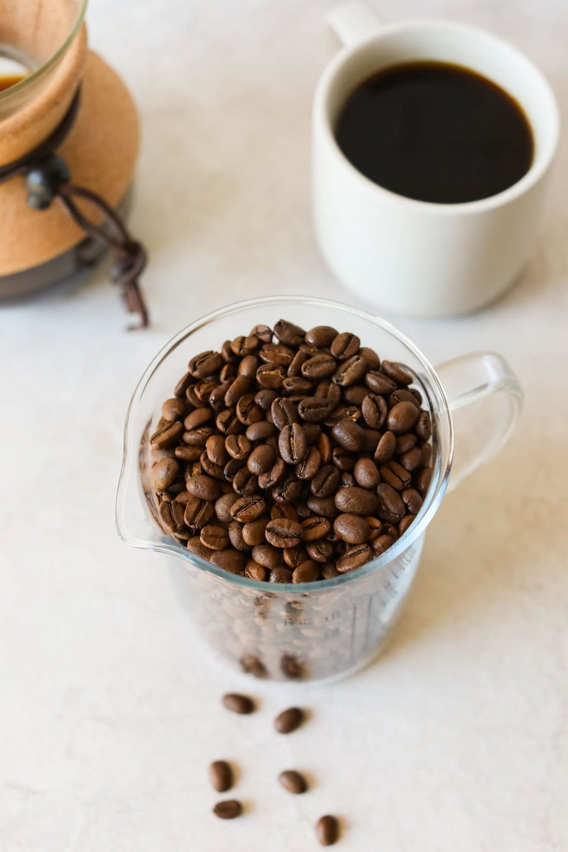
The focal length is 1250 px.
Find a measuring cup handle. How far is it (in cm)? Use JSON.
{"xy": [479, 408], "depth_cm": 43.0}
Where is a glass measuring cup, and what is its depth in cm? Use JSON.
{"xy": [358, 593], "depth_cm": 36.6}
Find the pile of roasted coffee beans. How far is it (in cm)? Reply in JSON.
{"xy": [290, 455], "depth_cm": 35.3}
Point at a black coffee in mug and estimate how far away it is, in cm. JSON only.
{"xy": [436, 133], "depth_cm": 44.3}
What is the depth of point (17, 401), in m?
0.47
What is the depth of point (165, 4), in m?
0.54
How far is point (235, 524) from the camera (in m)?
0.35
